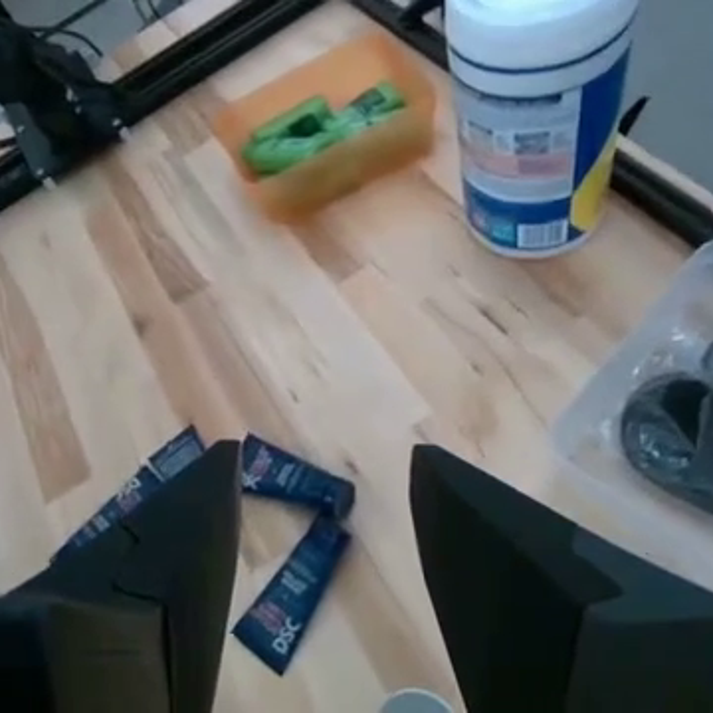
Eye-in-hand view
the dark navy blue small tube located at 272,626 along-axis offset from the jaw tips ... 9.6 in
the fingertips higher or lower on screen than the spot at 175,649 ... higher
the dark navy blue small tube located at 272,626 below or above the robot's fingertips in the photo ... below
